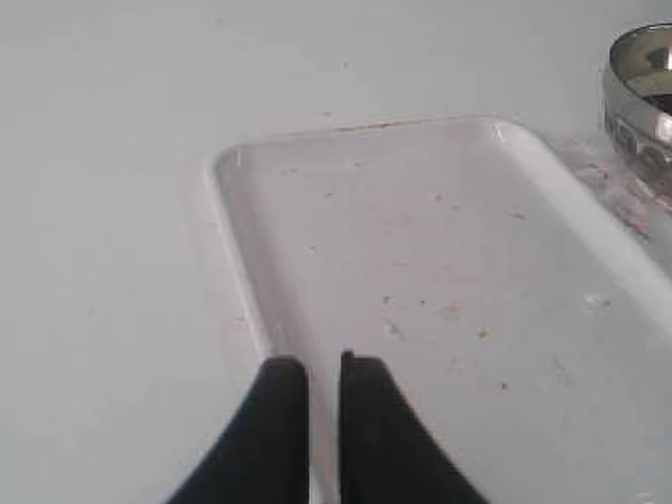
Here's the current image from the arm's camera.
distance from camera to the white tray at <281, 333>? Close to 39.8 cm.
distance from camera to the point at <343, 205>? Close to 47.9 cm.
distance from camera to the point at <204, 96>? Close to 56.3 cm.
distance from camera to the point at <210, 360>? Close to 38.6 cm.
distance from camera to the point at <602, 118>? Close to 57.7 cm.
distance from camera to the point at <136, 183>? Close to 48.2 cm.
